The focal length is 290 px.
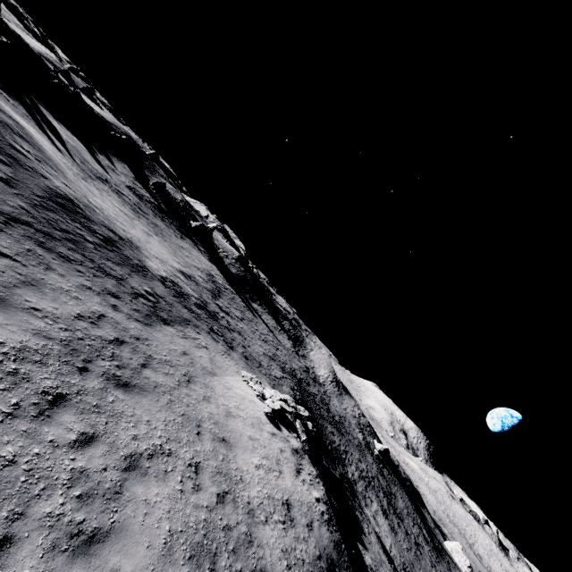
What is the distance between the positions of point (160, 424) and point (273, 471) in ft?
17.4

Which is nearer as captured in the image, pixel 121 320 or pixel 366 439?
pixel 121 320

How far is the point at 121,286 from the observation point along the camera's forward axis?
12.7m

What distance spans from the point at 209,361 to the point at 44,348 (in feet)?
28.6

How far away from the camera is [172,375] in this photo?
1086 centimetres

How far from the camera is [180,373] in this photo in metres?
11.5

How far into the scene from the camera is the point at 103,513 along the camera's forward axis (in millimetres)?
5207

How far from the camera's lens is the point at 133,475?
20.6ft

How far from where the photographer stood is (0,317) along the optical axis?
649 centimetres

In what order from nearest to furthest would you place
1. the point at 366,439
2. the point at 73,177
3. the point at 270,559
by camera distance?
1. the point at 270,559
2. the point at 73,177
3. the point at 366,439

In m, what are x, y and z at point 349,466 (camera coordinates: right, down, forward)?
(8.44, 24.24, 38.31)

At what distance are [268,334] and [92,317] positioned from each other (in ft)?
136

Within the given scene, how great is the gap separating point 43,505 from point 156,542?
2.28m

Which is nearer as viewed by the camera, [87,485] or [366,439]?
[87,485]

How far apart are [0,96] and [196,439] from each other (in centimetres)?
2809

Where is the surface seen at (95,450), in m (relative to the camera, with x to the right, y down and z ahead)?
(-4.00, 3.45, 5.99)

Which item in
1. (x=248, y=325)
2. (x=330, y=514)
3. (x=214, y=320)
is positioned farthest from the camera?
(x=248, y=325)

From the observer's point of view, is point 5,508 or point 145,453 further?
point 145,453

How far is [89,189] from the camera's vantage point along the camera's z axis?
2088 cm

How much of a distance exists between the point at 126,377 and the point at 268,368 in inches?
1015

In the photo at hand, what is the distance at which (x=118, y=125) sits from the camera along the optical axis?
5888 centimetres

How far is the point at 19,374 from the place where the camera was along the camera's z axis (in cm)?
582

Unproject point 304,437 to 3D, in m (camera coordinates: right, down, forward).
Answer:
(0.98, 8.14, 15.36)
